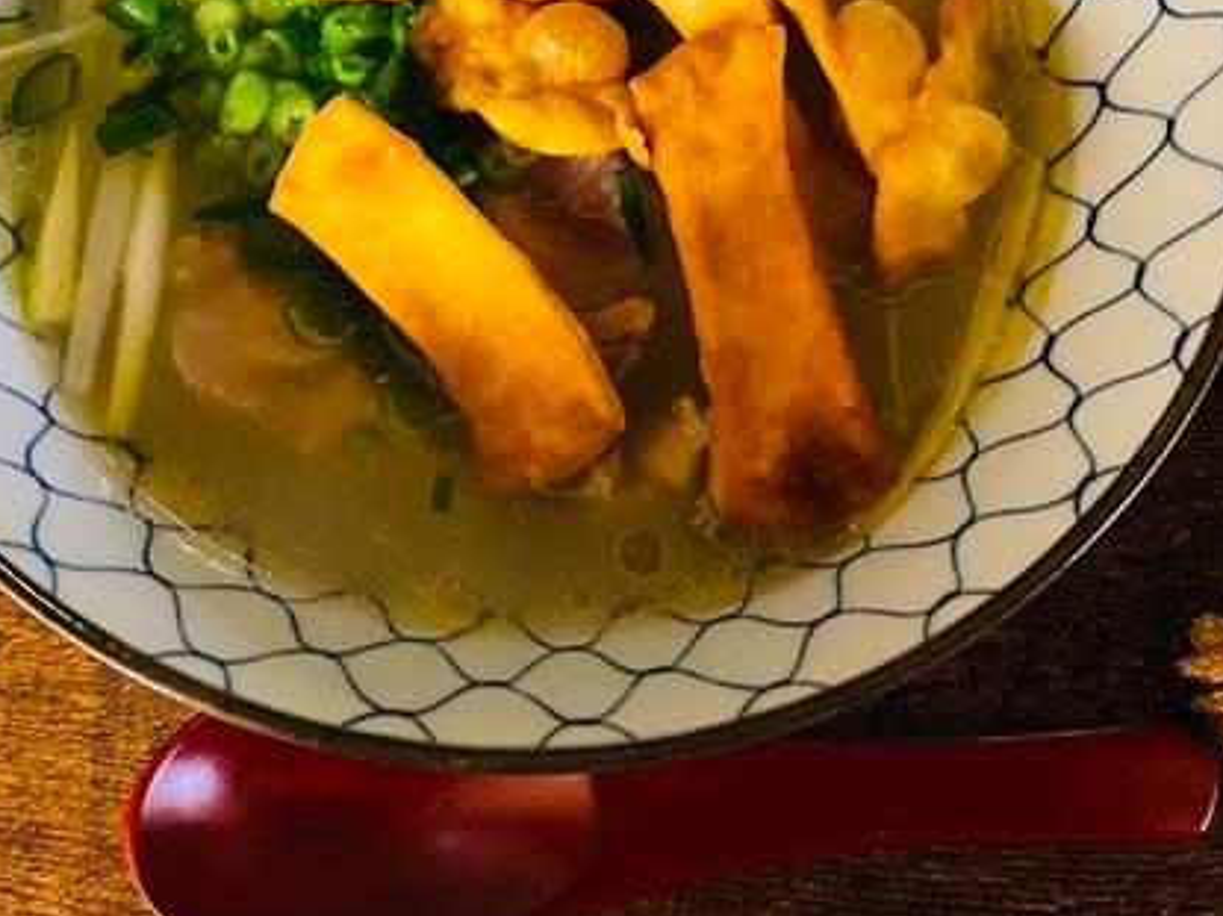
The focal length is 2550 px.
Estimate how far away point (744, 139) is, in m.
0.359
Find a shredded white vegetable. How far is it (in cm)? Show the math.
Position in the image: (142, 287)
Endpoints: (119, 434), (163, 145)
Size in pixels = √((163 - 119)² + (434 - 145)²) = 292 px
Actual size ≈ 4.4 cm
Distance from the camera = focal length × actual size / size in pixels = 2550 × 4.4 / 292 = 38.4 cm
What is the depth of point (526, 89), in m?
0.372
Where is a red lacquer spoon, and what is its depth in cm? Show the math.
Position in the image: (593, 832)
Endpoints: (134, 867), (1212, 779)
Size in pixels = √((1212 - 134)² + (867 - 779)²) = 1082 px
Actual size ≈ 15.0 cm
Distance from the camera = focal length × actual size / size in pixels = 2550 × 15.0 / 1082 = 35.4 cm
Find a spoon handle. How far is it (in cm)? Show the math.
Position in the image: (888, 802)
Endpoints: (599, 832), (1212, 773)
Size in pixels = √((1212 - 599)² + (832 - 773)²) = 616 px
Actual size ≈ 8.5 cm
Distance from the camera = focal length × actual size / size in pixels = 2550 × 8.5 / 616 = 35.2 cm
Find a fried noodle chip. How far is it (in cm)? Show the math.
Position in the image: (758, 293)
Endpoints: (699, 39), (811, 522)
Size in pixels = √((811 - 699)² + (522 - 39)²) = 496 px
Actual size ≈ 7.0 cm
Distance from the camera = focal length × actual size / size in pixels = 2550 × 7.0 / 496 = 36.0 cm
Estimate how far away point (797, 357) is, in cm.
35.4
